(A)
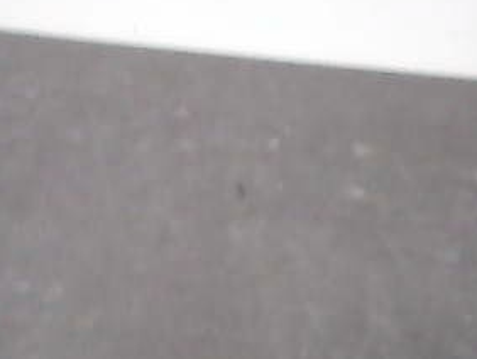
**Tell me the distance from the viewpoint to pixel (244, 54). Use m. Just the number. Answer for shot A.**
0.73

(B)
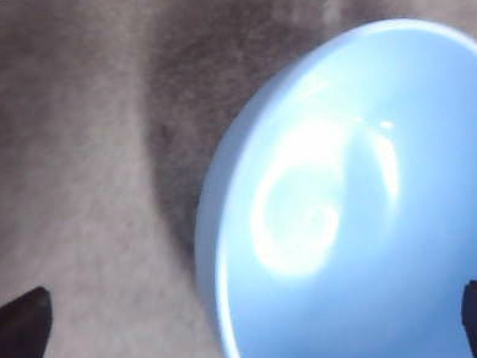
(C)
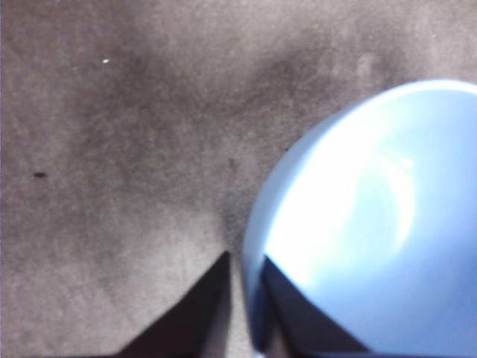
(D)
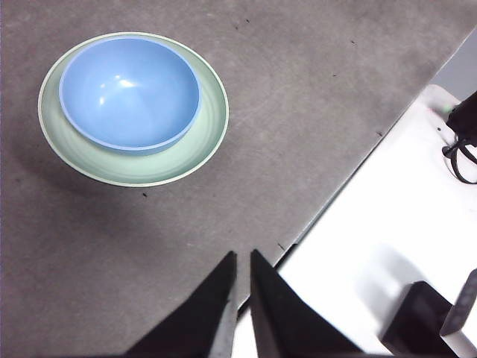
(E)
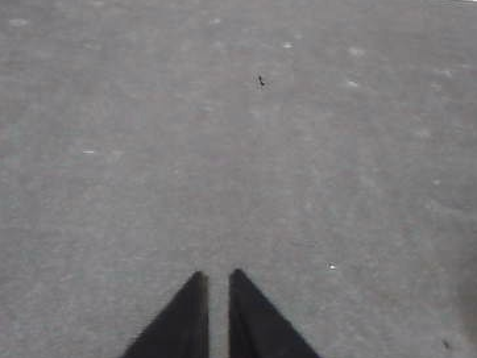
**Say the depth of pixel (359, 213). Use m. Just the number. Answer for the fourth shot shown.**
0.41

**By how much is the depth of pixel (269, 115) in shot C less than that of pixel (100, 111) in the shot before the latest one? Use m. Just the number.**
0.22

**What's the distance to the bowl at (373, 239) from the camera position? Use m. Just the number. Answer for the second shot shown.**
0.23

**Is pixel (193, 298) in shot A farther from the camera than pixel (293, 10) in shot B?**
yep

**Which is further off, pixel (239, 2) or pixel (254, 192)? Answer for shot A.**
pixel (239, 2)

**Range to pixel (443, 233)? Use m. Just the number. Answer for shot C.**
0.16

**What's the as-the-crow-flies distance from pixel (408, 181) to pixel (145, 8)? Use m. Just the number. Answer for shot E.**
0.32

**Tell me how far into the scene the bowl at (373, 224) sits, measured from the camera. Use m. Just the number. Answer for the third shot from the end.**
0.16

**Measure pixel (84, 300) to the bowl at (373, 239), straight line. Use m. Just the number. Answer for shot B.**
0.11

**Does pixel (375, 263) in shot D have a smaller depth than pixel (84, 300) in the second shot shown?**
nope

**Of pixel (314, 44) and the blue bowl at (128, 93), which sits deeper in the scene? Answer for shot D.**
pixel (314, 44)

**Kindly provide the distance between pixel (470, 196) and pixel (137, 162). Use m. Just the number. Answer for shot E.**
0.21

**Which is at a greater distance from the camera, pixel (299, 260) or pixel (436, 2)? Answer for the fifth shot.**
pixel (436, 2)

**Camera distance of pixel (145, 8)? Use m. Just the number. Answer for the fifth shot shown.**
0.58

